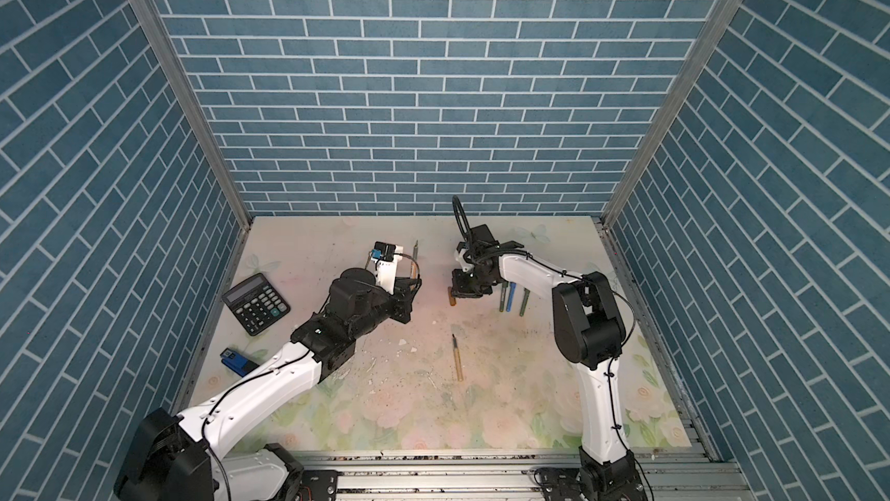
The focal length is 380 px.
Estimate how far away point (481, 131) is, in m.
1.020
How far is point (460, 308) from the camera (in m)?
1.031
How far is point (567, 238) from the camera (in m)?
1.216
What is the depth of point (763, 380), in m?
0.728
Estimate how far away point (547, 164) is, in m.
1.114
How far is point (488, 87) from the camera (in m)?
0.933
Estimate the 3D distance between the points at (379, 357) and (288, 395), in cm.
42.4
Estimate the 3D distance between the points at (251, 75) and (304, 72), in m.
0.133
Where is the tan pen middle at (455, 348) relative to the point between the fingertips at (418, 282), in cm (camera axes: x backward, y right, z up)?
-17.2, 9.5, -17.6
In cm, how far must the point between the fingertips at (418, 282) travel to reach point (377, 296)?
12.5
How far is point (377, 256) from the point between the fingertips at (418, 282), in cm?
14.5
